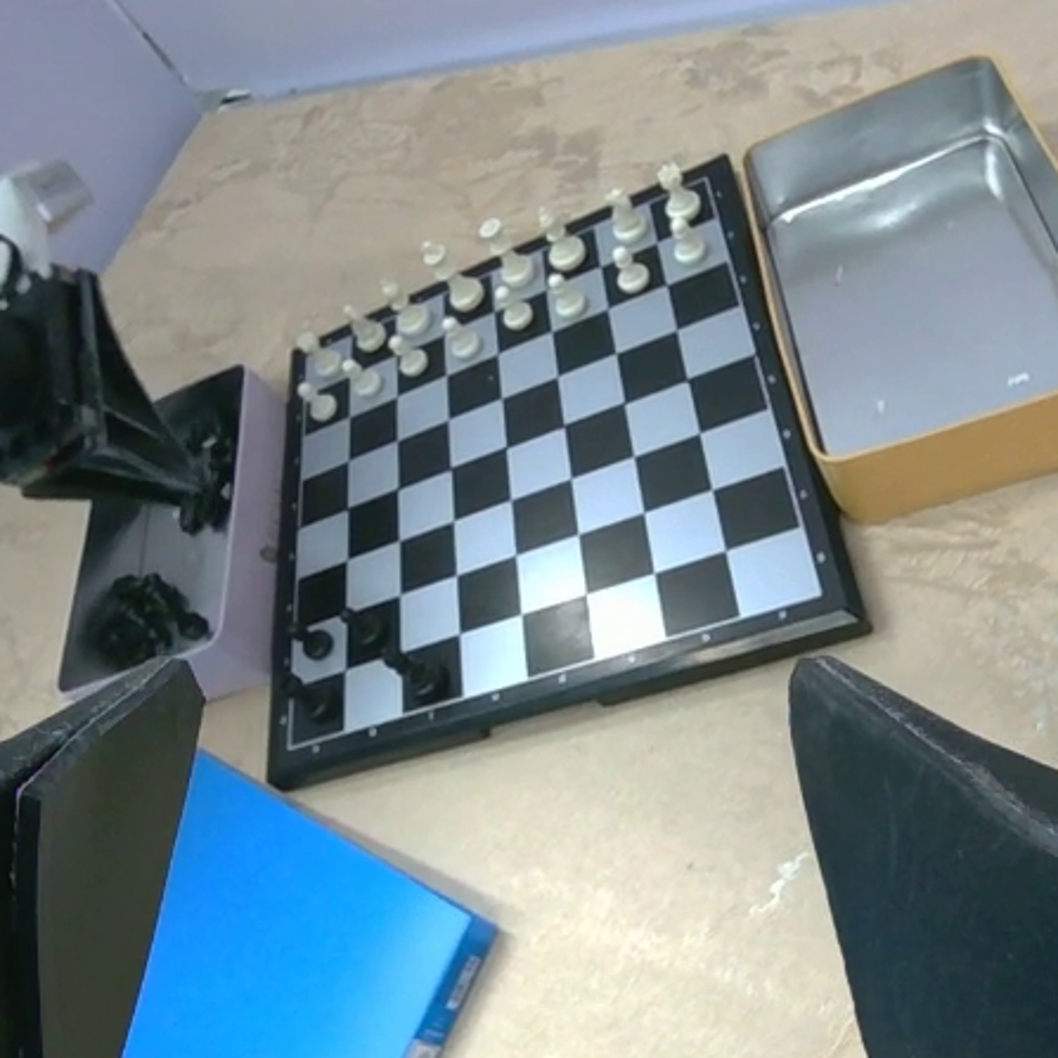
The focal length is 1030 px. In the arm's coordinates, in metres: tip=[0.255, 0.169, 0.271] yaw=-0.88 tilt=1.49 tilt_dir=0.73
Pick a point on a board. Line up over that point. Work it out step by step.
Board: at (562, 510)
Going straight down, the gripper lands at: (870, 993)
Error right in the image ≈ -0.093 m
Error up in the image ≈ 0.216 m
Image right, in the arm's axes = (cos(yaw), sin(yaw)) = (cos(-0.88), sin(-0.88)) = (0.637, -0.771)
Image up, in the arm's axes = (-sin(yaw), cos(yaw)) = (0.771, 0.637)
Move = error right × image right + error up × image up = -0.093 × (0.637, -0.771) + 0.216 × (0.771, 0.637) = (0.107, 0.209) m
Goal = tip + move = (0.255, 0.169) + (0.107, 0.209) = (0.362, 0.378) m
Distance to move = √(0.107² + 0.209²) = 0.235 m
Lined up before the move (within 0.02 m)? 0.235 ≥ 0.02, so no
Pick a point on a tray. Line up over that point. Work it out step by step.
Tray: at (945, 289)
Going straight down, the gripper lands at: (870, 993)
Error right in the image ≈ 0.090 m
Error up in the image ≈ 0.281 m
Image right, in the arm's axes = (cos(yaw), sin(yaw)) = (cos(-0.88), sin(-0.88)) = (0.637, -0.771)
Image up, in the arm's axes = (-sin(yaw), cos(yaw)) = (0.771, 0.637)
Move = error right × image right + error up × image up = 0.090 × (0.637, -0.771) + 0.281 × (0.771, 0.637) = (0.274, 0.110) m
Goal = tip + move = (0.255, 0.169) + (0.274, 0.110) = (0.529, 0.279) m
Distance to move = √(0.274² + 0.110²) = 0.295 m
Lined up before the move (within 0.02 m)? 0.295 ≥ 0.02, so no
